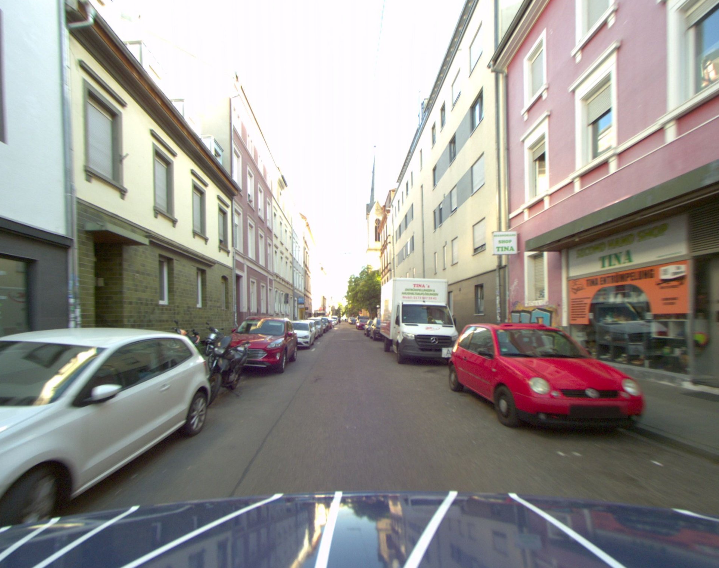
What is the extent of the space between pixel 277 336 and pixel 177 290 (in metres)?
4.07

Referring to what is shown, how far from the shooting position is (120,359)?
10.6 ft

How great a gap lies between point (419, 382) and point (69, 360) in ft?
24.0

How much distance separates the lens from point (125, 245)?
326 inches

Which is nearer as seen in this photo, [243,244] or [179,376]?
[179,376]

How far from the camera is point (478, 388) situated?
5.59 metres

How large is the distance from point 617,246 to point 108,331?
1238cm

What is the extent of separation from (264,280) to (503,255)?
54.8ft

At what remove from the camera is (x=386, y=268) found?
49.8 m

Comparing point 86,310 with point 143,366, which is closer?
point 143,366

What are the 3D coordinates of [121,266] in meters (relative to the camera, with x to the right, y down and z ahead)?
(-6.20, -0.45, 8.54)

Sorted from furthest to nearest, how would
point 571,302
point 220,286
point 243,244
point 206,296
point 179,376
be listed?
1. point 243,244
2. point 220,286
3. point 206,296
4. point 571,302
5. point 179,376

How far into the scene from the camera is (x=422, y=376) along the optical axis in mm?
9383

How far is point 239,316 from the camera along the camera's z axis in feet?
62.2

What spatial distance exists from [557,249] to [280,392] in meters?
7.64

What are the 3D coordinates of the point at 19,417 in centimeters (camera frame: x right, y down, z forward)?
(-256, 100, 230)

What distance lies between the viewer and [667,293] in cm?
680

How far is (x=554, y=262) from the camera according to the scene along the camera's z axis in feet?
33.7

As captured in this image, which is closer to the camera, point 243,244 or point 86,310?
point 86,310

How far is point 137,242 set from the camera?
27.7 ft

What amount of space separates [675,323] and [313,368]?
9.02 m

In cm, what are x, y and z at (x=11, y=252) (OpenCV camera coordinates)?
(-601, -55, 559)

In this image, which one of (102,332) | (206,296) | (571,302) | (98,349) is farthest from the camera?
(206,296)
